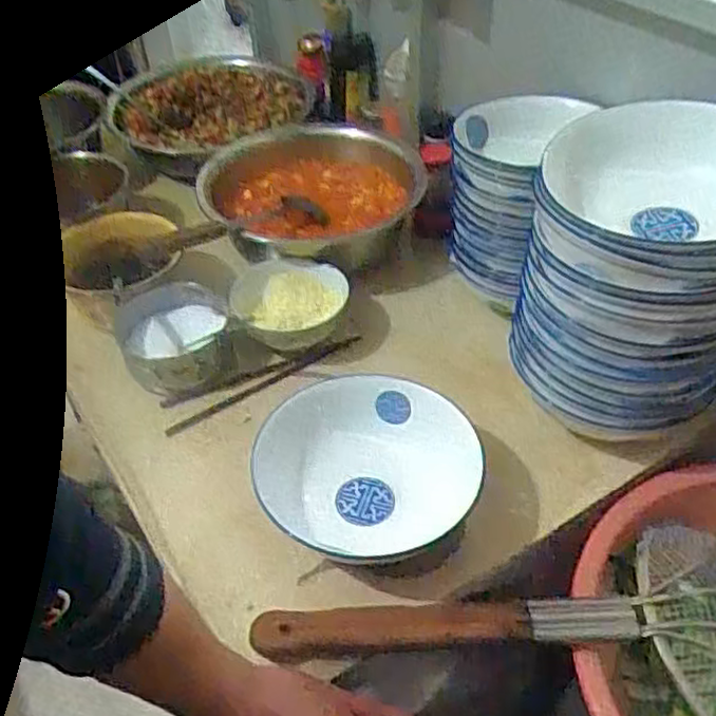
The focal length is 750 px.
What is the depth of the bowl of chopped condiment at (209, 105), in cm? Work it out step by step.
Opposite edges: (122, 135), (297, 73)
Actual size: about 31.2 cm
Size in pixels = sqrt((297 - 122)^2 + (135 - 73)^2) = 186 px
Distance from the camera = focal length * actual size / size in pixels = 750 * 31.2 / 186 = 125.8 cm
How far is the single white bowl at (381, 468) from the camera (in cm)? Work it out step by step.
Opposite edges: (250, 468), (484, 468)
Actual size: about 23.1 cm
Size in pixels = 484 - 250 = 234 px
Distance from the camera = focal length * actual size / size in pixels = 750 * 23.1 / 234 = 74.0 cm
